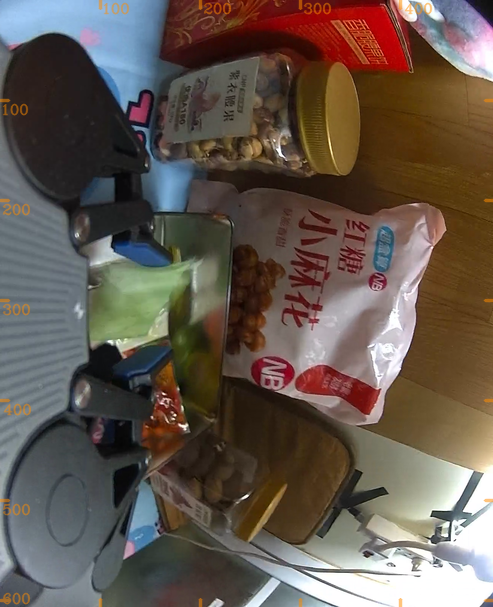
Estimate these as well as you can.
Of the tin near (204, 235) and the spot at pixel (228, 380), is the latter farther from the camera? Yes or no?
yes
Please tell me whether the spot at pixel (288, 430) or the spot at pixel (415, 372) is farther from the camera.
the spot at pixel (288, 430)
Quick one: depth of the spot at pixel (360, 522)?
30.5 cm
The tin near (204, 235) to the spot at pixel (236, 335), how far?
9.6 cm
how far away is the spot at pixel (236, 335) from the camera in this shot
25.9 cm
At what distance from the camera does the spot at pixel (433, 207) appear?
17.7 cm
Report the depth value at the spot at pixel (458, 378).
21.0 cm
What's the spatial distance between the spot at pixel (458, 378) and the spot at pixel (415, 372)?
5.0 cm
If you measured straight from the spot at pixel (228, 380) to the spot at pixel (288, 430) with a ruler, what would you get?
11.2 cm
